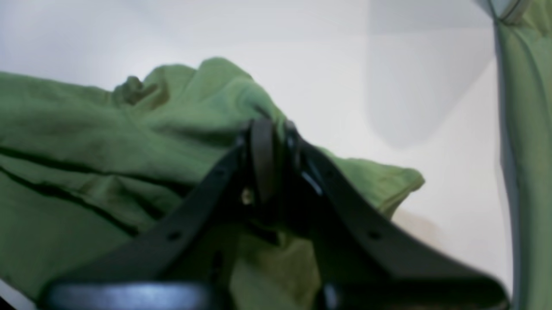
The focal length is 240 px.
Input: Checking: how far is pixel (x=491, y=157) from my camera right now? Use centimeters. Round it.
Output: Approximately 22 cm.
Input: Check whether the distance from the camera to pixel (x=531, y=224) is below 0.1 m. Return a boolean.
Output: false
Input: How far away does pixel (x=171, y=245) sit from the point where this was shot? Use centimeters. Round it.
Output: Estimated at 5 cm.
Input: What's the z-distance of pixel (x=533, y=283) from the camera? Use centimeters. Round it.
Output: Roughly 17 cm from the viewpoint.
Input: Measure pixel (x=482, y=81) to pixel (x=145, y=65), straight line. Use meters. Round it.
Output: ~0.36 m
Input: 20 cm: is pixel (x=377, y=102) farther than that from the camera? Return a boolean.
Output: true
